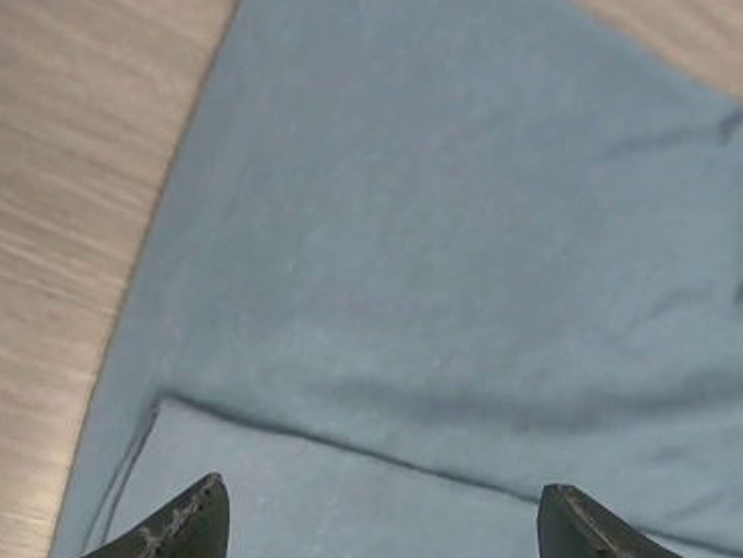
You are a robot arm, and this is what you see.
Prompt: How far to the side of the end effector does the slate-blue t-shirt at (566,309) lie, in inches?
Response: 2.9 inches to the right.

Prompt: Still short of the slate-blue t-shirt at (566,309) after the jaws advance 3 inches straight ahead? Yes or no?
Response: Yes.

